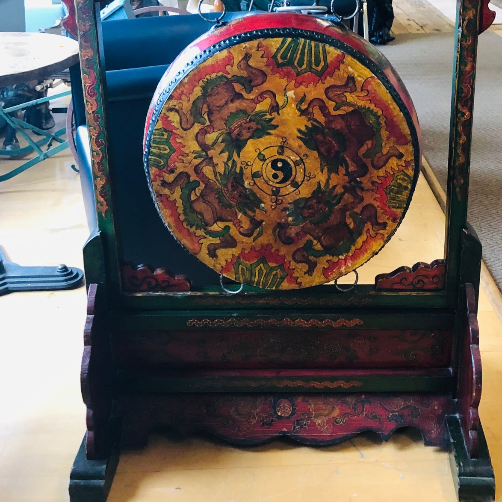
the wooden drum stand at pixel 304,320 z distance from camera	2.78 metres
the curved wooden base foot at pixel 470,468 depth value	2.64 metres
the painted drum at pixel 282,152 range from camera	2.65 metres
the point at 75,423 depth	2.89 metres
